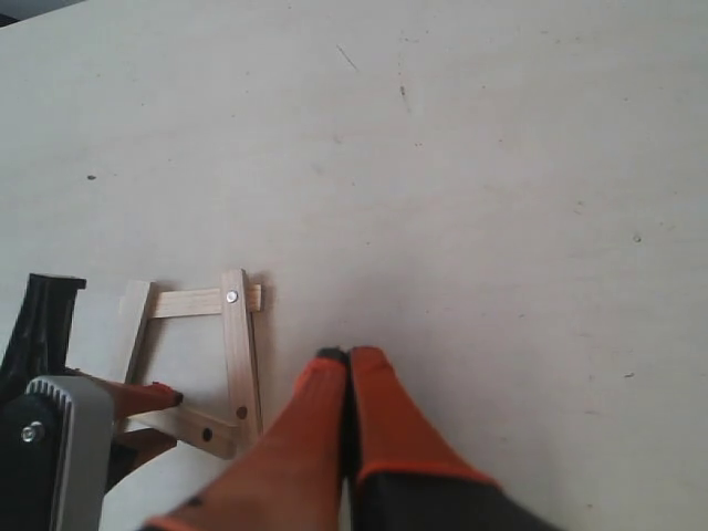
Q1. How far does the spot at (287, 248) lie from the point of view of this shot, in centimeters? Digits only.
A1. 38.5

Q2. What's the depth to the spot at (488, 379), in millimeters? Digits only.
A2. 320

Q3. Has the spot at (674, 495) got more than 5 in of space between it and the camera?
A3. yes

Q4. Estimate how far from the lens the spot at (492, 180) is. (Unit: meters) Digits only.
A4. 0.359

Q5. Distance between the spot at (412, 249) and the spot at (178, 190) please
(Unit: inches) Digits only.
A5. 7.6

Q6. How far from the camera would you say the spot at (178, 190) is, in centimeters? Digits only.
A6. 42.8

